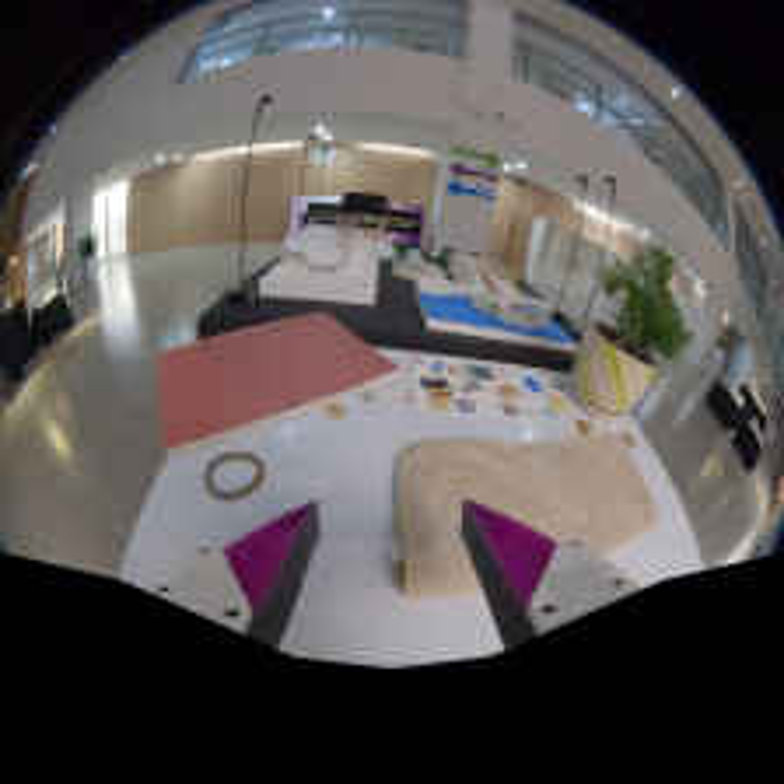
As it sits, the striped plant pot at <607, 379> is 14.4 centimetres tall.
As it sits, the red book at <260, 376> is 2.3 centimetres tall.
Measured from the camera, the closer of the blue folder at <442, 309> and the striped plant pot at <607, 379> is the striped plant pot.
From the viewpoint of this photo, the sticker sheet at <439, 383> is 51.0 centimetres away.
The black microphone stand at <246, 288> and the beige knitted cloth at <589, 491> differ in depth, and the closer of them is the beige knitted cloth.
